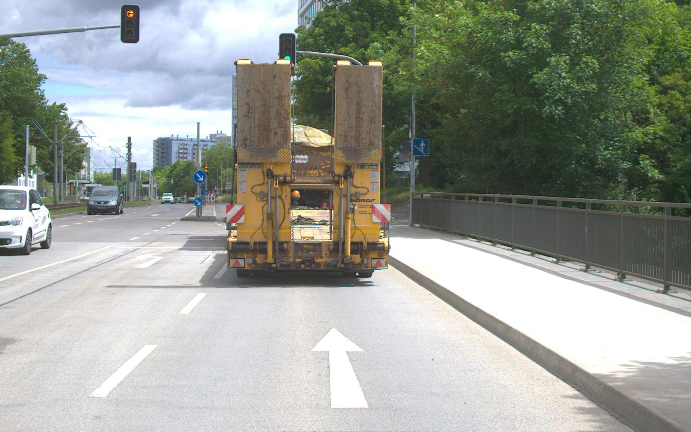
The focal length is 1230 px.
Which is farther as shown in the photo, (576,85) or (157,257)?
(576,85)

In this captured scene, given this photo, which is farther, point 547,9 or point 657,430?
point 547,9

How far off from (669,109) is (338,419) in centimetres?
3252

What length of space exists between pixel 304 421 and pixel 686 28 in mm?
35895

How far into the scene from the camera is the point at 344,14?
174 ft

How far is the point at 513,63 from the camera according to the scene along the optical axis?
36498 millimetres

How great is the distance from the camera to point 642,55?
34.5 m

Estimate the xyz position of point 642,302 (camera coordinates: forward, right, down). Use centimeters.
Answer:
(1544, 375, 113)

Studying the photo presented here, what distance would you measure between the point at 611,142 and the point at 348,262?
62.4 feet

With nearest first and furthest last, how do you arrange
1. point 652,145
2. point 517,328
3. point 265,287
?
point 517,328 < point 265,287 < point 652,145

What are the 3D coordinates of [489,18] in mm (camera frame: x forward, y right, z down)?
(35366, 4200, -5493)

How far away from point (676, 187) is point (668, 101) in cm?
279

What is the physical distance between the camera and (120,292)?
18232mm

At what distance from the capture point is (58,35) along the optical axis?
34.0 meters

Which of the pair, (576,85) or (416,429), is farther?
(576,85)

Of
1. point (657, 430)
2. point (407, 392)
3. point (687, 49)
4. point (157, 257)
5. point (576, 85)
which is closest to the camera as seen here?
point (657, 430)

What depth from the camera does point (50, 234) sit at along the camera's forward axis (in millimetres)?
28599

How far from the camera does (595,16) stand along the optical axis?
34489 mm

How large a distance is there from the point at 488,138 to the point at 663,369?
28.4 metres

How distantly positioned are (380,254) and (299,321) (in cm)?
475

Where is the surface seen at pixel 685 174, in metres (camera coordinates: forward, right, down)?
(37.04, 10.27, -1.11)

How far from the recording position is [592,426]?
809 cm

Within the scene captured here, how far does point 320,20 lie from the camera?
5516 cm
